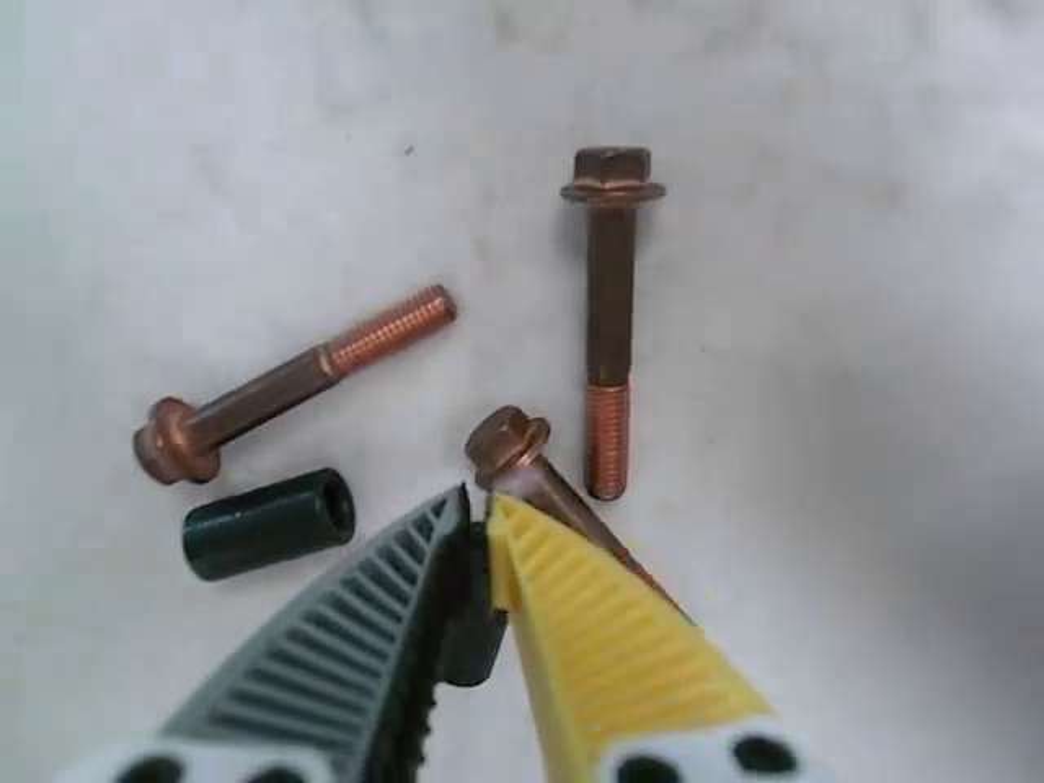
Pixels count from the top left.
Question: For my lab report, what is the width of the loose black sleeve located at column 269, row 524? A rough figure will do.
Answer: 2cm

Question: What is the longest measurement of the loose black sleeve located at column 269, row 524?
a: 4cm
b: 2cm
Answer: a

